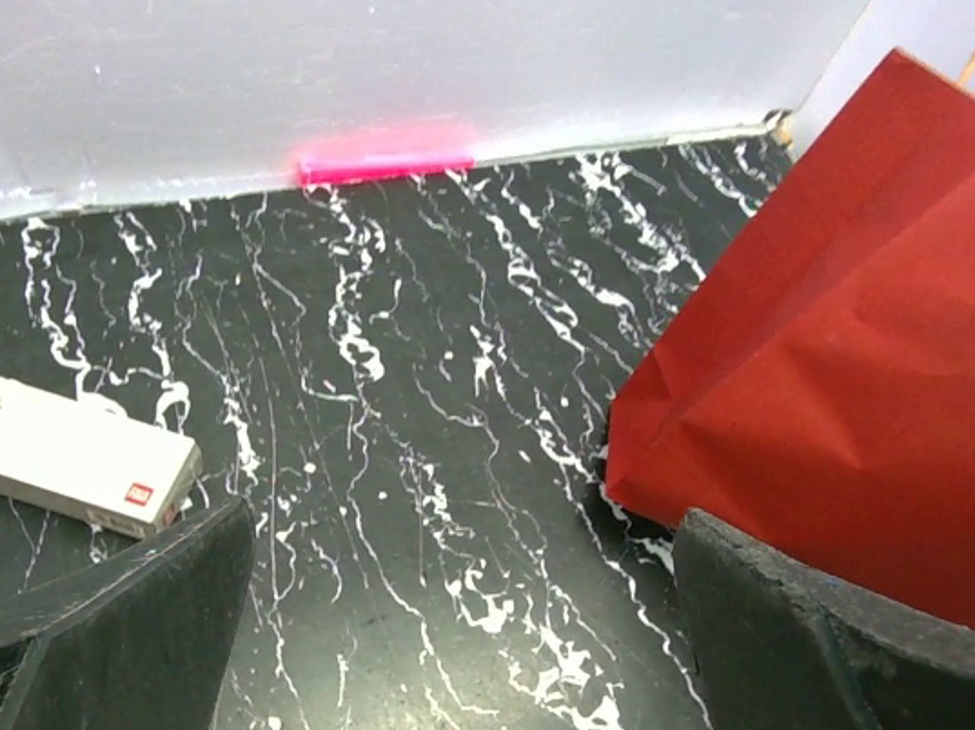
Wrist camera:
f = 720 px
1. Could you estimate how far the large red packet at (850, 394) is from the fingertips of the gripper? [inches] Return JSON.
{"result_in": 10.3}
